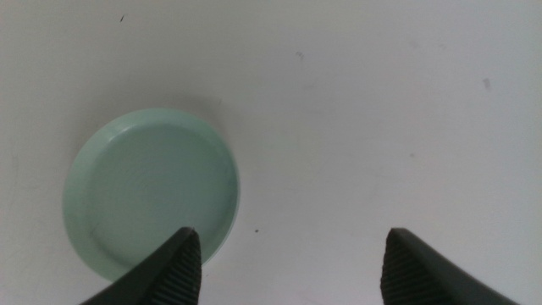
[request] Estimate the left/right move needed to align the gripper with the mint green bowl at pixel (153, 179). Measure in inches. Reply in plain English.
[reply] The lateral offset of the mint green bowl at pixel (153, 179) from the gripper fingertips is 5.6 inches to the left.
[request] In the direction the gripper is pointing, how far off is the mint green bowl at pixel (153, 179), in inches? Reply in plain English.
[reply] In the pointing direction, the distance still to close between the jaws and the mint green bowl at pixel (153, 179) is 11.7 inches.
